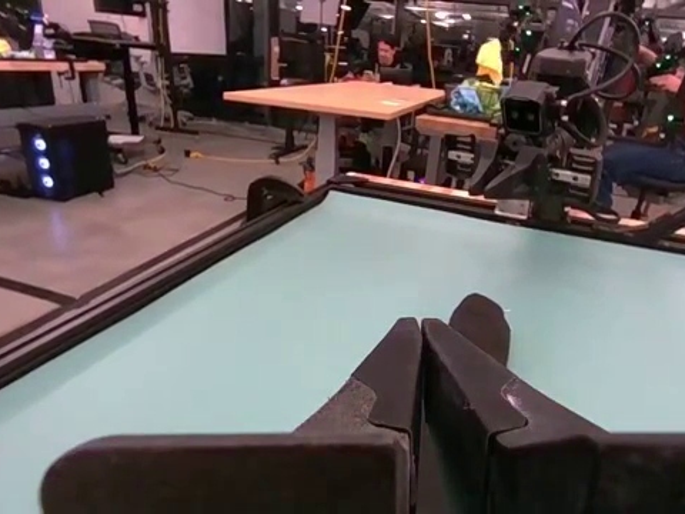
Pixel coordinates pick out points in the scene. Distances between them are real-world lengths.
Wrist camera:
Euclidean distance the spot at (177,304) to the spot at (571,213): 0.609 m.
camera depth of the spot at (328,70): 3.009 m.
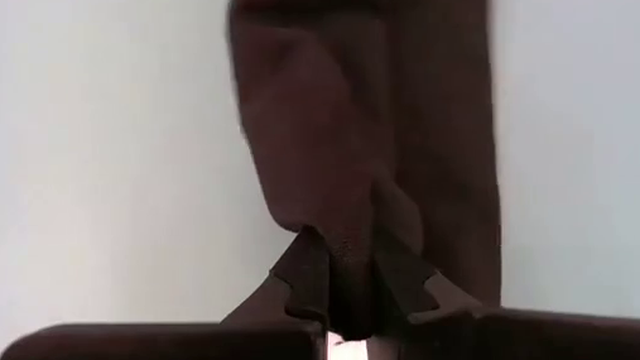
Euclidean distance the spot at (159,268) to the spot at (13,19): 0.141 m.
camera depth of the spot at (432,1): 0.136 m.
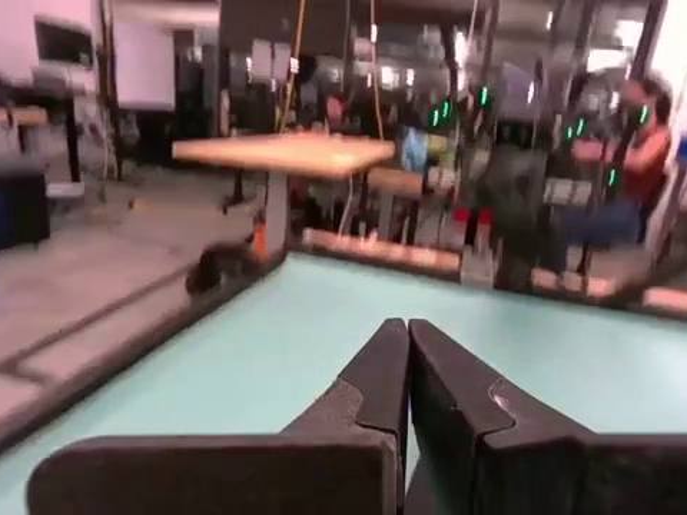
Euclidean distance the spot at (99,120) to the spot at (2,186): 1.179 m.
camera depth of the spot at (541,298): 0.728 m.
